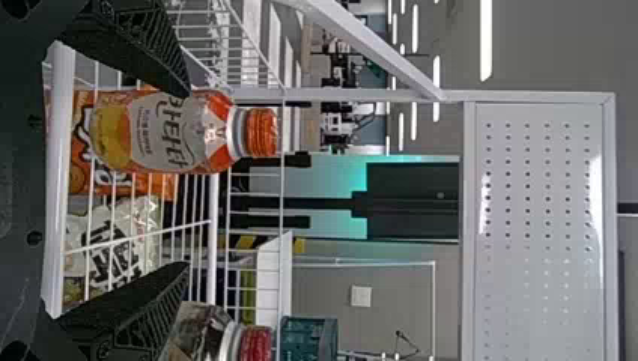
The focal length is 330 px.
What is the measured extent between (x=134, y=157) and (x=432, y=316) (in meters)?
2.077

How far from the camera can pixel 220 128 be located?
0.233 m

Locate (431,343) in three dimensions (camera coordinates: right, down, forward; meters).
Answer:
(0.674, 0.993, 1.950)

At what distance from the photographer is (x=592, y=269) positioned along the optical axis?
413mm

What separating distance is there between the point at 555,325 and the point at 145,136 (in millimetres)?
515

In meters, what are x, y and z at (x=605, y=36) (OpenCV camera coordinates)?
(1.859, -0.925, 2.098)

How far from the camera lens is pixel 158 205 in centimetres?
47.4

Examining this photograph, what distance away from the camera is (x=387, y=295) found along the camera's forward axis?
199.8 cm

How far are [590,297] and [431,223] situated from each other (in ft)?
3.152

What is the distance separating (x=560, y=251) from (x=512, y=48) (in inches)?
135.45

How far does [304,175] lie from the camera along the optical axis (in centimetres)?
218.5

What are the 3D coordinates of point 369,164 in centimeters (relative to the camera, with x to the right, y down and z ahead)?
(22.2, -6.4, 144.1)

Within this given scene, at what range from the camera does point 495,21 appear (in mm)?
3483

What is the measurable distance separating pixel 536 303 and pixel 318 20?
1.420ft

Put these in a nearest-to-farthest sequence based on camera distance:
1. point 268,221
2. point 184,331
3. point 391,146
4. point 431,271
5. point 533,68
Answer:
1. point 184,331
2. point 268,221
3. point 431,271
4. point 533,68
5. point 391,146

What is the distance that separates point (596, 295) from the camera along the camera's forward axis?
41.2 cm

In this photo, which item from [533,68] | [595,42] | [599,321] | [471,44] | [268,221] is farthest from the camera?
[471,44]

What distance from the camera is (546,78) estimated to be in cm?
261.5

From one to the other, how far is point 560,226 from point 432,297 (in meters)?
1.711

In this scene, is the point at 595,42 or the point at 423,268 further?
the point at 595,42

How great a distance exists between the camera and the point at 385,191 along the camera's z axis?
138.8cm

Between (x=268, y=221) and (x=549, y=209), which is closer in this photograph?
(x=549, y=209)
